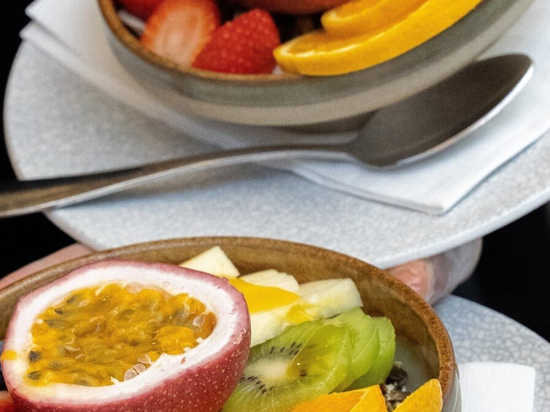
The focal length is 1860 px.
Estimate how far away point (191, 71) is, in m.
0.711
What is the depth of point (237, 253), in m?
0.619
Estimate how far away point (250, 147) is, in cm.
73.0
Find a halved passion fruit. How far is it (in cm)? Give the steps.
Position in the image: (125, 354)
Opposite edges: (6, 381), (249, 329)
Apparent span = √((249 − 6)² + (381 − 329)²) = 249 px
Physical span ≈ 7.5 cm
Distance = focal length × physical span ÷ apparent span = 1860 × 7.5 ÷ 249 = 56.0 cm
